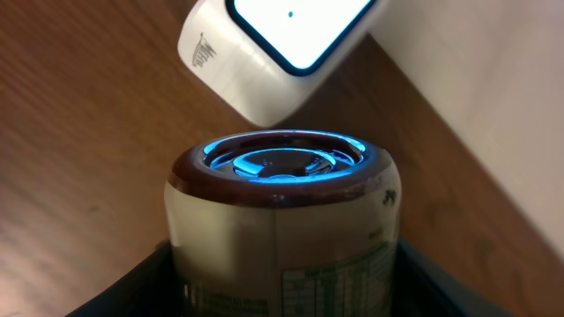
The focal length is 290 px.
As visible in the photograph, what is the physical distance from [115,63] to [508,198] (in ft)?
1.46

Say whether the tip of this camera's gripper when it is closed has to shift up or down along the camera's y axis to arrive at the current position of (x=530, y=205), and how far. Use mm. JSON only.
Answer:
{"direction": "down", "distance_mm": 25}

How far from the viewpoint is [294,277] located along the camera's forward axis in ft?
0.21

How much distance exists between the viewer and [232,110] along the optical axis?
0.768 feet

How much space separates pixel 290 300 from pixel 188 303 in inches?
1.14

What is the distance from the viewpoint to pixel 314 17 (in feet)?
0.59

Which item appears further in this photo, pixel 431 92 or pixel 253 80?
pixel 431 92

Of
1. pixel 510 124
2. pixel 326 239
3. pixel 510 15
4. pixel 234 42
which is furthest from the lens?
pixel 510 124

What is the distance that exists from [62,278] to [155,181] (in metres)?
0.09

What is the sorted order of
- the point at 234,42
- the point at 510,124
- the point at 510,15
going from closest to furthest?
the point at 234,42
the point at 510,15
the point at 510,124

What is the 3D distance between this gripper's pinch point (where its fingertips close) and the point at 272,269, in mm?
32

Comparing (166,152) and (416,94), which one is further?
(416,94)

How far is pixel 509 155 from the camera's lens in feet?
1.00

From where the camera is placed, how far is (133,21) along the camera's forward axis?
21.2cm

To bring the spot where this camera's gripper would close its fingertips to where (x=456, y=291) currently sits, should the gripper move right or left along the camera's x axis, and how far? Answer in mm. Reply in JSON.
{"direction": "right", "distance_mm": 37}

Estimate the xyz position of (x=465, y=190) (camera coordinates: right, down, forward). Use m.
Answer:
(0.214, 0.038, 0.326)

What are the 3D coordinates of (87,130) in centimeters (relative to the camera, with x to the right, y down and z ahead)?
(-13.4, -1.9, 19.8)

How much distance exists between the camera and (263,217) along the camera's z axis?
0.204 ft

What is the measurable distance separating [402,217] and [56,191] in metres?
0.30

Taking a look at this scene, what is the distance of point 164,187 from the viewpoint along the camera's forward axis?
8.43 inches

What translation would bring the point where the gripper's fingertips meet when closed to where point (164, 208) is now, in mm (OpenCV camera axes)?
(-86, 3, 119)

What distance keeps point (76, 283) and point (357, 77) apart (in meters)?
0.28

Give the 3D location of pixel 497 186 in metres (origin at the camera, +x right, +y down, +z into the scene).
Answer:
(0.266, 0.035, 0.346)

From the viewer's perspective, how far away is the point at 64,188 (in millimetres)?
192

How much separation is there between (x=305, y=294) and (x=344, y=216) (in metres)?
0.02

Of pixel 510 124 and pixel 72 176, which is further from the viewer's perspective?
pixel 510 124

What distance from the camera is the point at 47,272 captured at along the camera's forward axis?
0.611 ft
